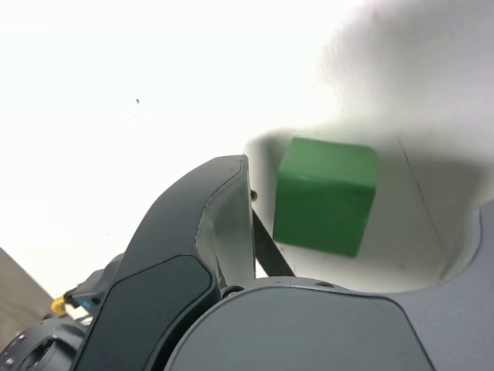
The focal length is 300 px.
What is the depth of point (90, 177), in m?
0.220
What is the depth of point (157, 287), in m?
0.067
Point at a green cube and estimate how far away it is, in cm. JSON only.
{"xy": [326, 179], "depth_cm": 12.4}
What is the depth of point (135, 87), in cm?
17.0
